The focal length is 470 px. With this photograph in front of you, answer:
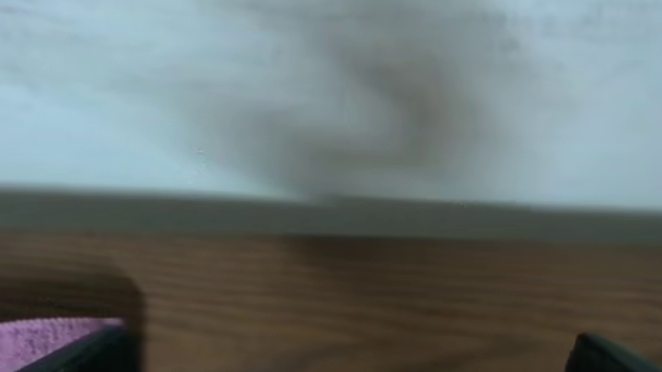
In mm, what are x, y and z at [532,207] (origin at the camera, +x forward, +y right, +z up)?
(319, 139, -15)

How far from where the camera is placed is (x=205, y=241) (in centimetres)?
30.2

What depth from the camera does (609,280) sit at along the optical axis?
29.7 centimetres

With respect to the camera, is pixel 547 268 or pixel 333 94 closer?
pixel 333 94

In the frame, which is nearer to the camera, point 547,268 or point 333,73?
point 333,73

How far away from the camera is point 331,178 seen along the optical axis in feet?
1.00

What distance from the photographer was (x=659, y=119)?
24.5 cm

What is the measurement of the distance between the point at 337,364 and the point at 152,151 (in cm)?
16.9

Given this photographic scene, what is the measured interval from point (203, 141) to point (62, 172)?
0.10m

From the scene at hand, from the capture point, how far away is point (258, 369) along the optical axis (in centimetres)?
27.1

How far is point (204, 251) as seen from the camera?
0.981ft

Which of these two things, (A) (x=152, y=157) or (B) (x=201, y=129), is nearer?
(B) (x=201, y=129)

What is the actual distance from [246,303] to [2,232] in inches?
6.37

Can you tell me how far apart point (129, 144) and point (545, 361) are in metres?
0.28

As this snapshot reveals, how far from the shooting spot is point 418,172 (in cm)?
29.9

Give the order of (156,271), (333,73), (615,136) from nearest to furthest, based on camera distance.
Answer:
1. (333,73)
2. (615,136)
3. (156,271)

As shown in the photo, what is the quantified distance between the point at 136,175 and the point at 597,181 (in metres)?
0.30

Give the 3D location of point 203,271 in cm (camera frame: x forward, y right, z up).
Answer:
(29.4, -7.9, -5.3)

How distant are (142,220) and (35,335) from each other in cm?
10.0

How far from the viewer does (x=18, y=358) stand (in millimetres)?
224

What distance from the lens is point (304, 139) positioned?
0.27m

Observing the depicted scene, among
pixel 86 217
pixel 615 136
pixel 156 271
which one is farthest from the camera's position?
pixel 86 217

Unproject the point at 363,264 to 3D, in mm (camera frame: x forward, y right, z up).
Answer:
(298, 21, -49)
